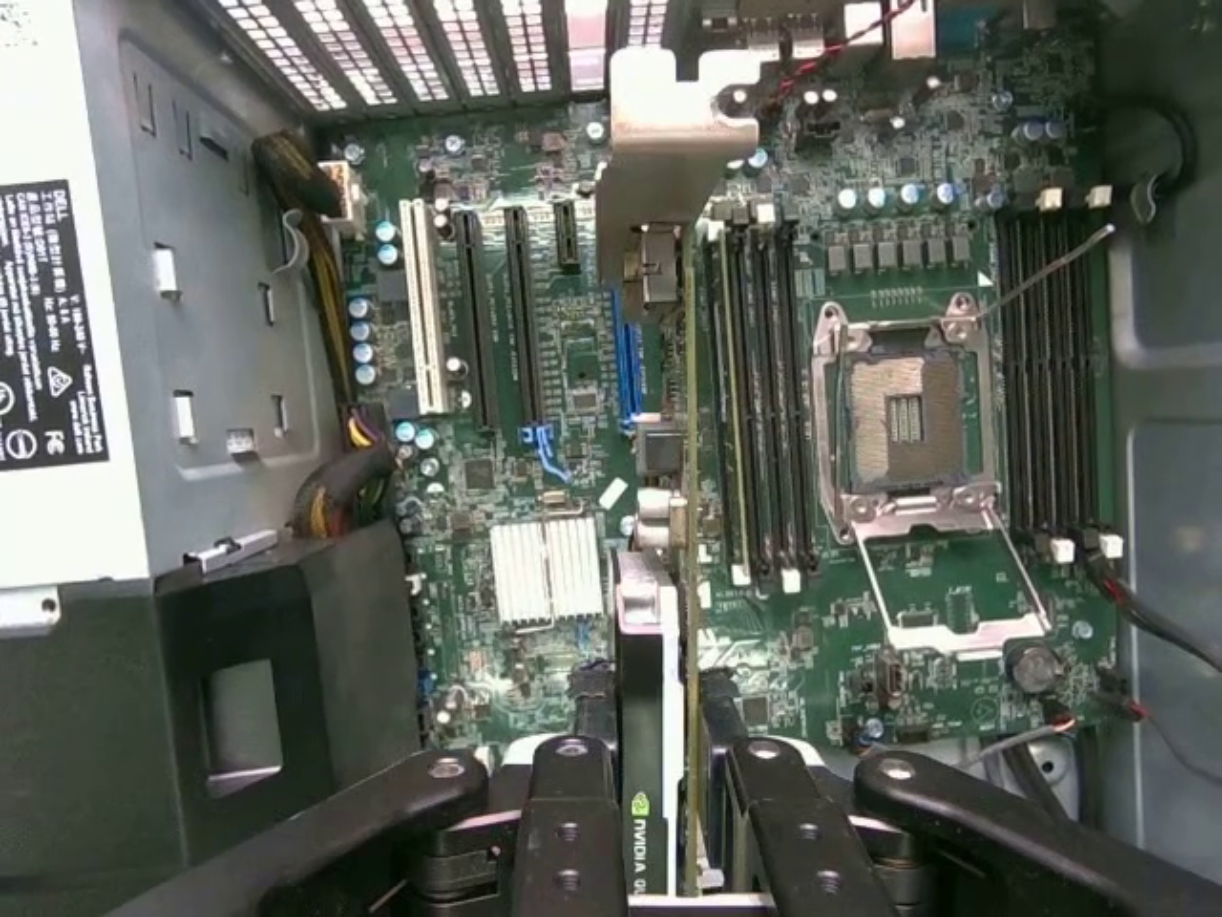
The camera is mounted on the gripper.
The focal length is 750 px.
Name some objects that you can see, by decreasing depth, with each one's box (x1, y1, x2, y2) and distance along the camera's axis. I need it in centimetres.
1. black cable bundle: [1002, 745, 1069, 820]; 34.7 cm
2. silver heatsink: [491, 516, 603, 627]; 32.1 cm
3. metal CPU socket: [846, 350, 968, 493]; 32.1 cm
4. black PCIe slot: [750, 227, 796, 565]; 31.9 cm
5. black PCIe slot: [775, 224, 817, 569]; 31.5 cm
6. blue PCIe slot: [611, 290, 643, 432]; 31.5 cm
7. black PCIe slot: [726, 225, 771, 577]; 31.5 cm
8. black PCIe slot: [504, 206, 542, 426]; 31.3 cm
9. black PCIe slot: [454, 210, 500, 428]; 31.3 cm
10. black RAM slot: [554, 201, 580, 273]; 31.0 cm
11. green computer motherboard: [332, 29, 1115, 747]; 30.9 cm
12. black PCIe slot: [705, 243, 745, 567]; 30.7 cm
13. white PCI slot: [399, 199, 449, 415]; 30.0 cm
14. black cable bundle: [1086, 554, 1222, 672]; 29.1 cm
15. black cable bundle: [290, 439, 395, 537]; 25.2 cm
16. black cable bundle: [252, 132, 353, 403]; 24.4 cm

